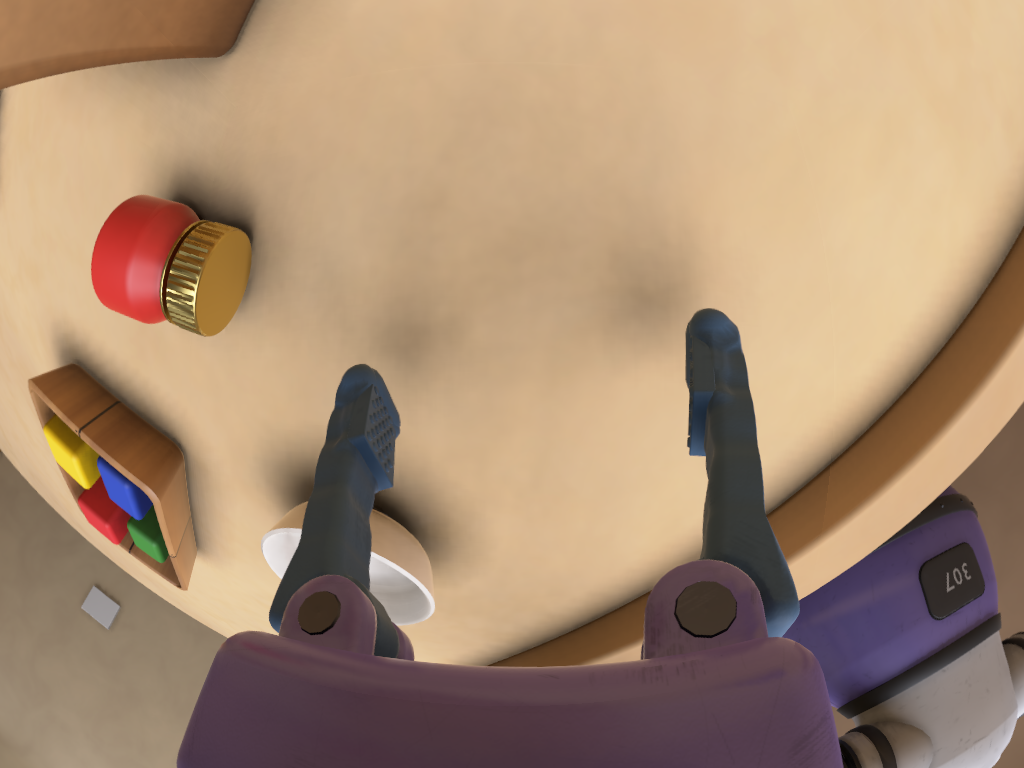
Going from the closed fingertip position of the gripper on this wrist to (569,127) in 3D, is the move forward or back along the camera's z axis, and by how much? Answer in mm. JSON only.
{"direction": "back", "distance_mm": 21}

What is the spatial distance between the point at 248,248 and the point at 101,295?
6.9cm

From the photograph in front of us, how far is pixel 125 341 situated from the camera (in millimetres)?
178

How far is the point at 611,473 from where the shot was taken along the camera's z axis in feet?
0.649

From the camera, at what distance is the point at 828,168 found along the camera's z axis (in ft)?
0.349

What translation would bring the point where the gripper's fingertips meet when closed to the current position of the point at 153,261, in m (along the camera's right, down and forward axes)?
(-0.137, -0.040, -0.031)

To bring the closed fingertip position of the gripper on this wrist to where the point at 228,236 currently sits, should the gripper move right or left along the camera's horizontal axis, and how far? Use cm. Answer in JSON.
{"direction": "left", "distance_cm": 11.1}

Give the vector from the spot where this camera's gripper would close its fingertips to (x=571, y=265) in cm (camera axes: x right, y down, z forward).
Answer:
(1.5, -3.8, 0.6)

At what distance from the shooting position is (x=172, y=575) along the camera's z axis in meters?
0.289

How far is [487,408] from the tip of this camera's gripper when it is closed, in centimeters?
5.1

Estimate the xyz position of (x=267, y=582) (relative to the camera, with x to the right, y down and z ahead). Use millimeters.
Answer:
(-250, 203, 333)

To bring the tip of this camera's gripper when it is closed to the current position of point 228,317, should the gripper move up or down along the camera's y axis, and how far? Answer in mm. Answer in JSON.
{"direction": "up", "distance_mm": 24}

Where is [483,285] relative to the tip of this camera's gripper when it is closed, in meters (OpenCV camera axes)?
(-0.017, -0.032, 0.013)

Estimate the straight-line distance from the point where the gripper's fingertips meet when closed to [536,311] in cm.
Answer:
2.9

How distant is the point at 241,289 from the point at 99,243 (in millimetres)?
69

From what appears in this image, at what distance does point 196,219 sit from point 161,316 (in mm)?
42

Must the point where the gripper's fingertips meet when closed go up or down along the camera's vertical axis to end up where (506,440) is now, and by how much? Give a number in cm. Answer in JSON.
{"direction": "down", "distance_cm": 3.1}

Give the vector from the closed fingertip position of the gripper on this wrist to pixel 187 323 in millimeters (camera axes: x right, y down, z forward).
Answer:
(-128, -18, -17)

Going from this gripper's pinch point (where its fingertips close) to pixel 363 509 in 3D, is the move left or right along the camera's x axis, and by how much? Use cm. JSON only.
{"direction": "left", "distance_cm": 4.6}

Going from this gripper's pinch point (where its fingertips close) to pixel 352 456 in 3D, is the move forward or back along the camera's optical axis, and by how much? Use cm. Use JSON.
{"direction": "back", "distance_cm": 3.1}
